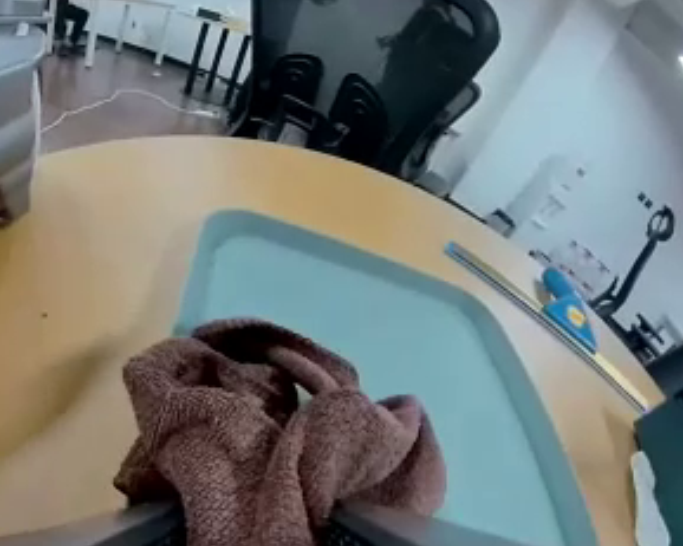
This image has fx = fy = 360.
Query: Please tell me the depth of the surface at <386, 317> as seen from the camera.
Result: Approx. 25 cm.
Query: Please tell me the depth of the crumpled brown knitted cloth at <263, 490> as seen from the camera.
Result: Approx. 8 cm.
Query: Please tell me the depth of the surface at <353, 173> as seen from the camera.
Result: Approx. 48 cm.
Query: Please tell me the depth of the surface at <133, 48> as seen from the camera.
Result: Approx. 395 cm.
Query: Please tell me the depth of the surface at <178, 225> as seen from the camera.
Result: Approx. 22 cm.
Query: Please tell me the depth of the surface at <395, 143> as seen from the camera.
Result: Approx. 76 cm.
